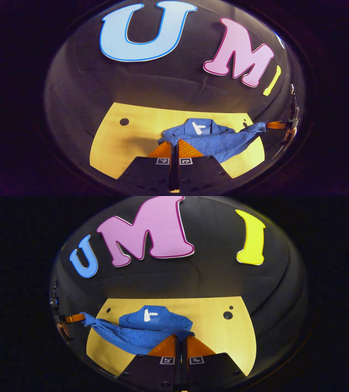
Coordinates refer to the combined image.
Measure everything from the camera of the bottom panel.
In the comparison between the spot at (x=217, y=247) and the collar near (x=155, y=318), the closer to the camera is the spot at (x=217, y=247).
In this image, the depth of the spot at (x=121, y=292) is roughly 540 mm.
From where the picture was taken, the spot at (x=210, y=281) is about 380 mm away.
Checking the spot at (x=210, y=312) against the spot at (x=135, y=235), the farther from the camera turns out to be the spot at (x=210, y=312).
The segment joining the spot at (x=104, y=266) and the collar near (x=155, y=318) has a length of 438 mm.
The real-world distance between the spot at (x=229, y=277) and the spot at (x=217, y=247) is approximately 177 mm.
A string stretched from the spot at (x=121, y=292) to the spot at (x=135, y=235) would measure 469 mm.
